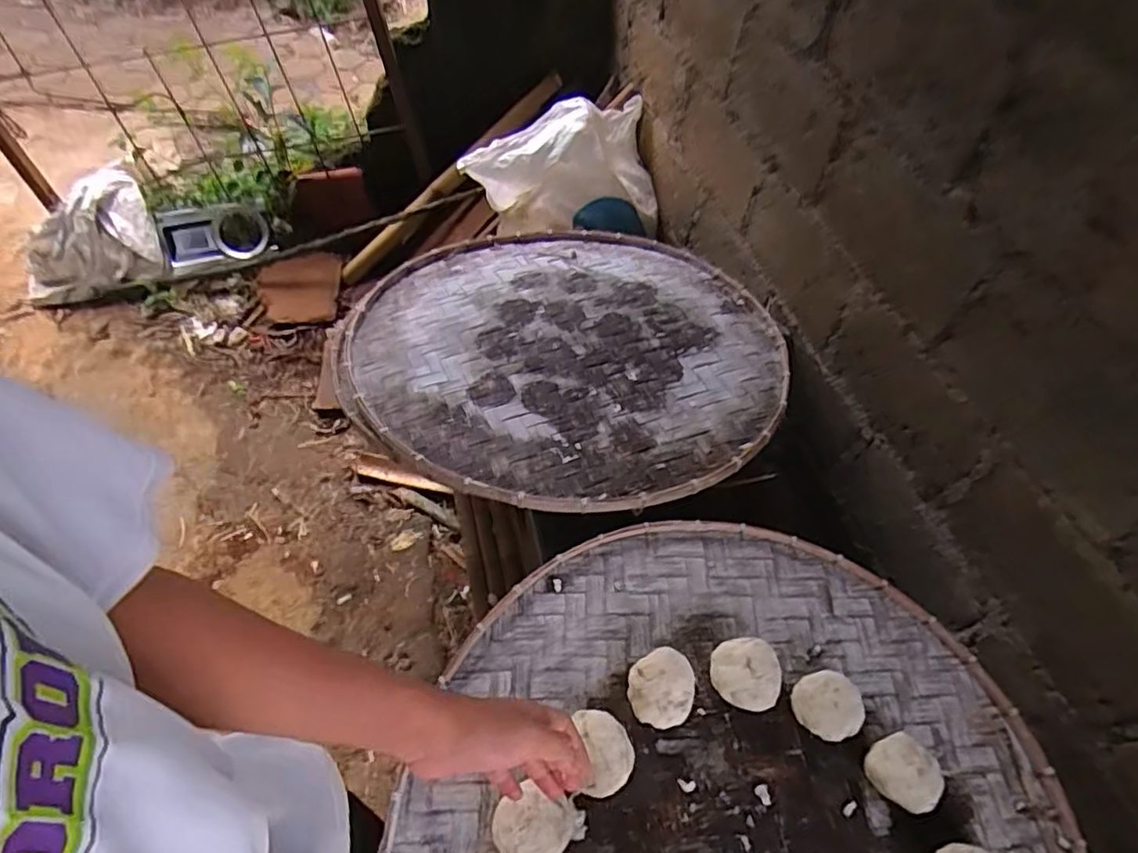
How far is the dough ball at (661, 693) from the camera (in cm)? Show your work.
Edge pixels: (662, 646), (662, 730)
Physical span ≈ 9.5 cm
Span in pixels = 730 - 646 = 84 px
Focal length ≈ 620 px
Distance = focal length × physical span / span in pixels = 620 × 9.5 / 84 = 70.1 cm
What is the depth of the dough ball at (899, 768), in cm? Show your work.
Edge pixels: (871, 746), (940, 800)
Physical span ≈ 9.7 cm
Span in pixels = √((940 - 871)² + (800 - 746)²) = 88 px
Distance = focal length × physical span / span in pixels = 620 × 9.7 / 88 = 68.3 cm
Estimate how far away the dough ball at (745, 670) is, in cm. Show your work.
Edge pixels: (747, 637), (748, 711)
Physical span ≈ 8.7 cm
Span in pixels = √((748 - 747)² + (711 - 637)²) = 74 px
Distance = focal length × physical span / span in pixels = 620 × 8.7 / 74 = 72.9 cm
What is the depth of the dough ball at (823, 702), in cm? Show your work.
Edge pixels: (790, 705), (864, 705)
Physical span ≈ 8.5 cm
Span in pixels = 864 - 790 = 74 px
Distance = focal length × physical span / span in pixels = 620 × 8.5 / 74 = 71.2 cm
